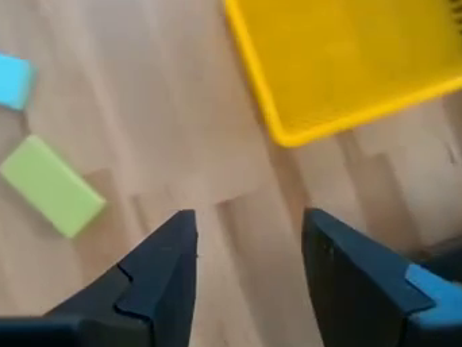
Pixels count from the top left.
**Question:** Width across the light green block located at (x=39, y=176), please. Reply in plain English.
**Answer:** My estimate is 0.031 metres.

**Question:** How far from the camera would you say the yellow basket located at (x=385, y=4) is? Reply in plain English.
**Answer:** 0.277 metres from the camera.

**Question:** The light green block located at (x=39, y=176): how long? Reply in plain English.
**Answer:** I'd put the light green block located at (x=39, y=176) at 0.061 metres.

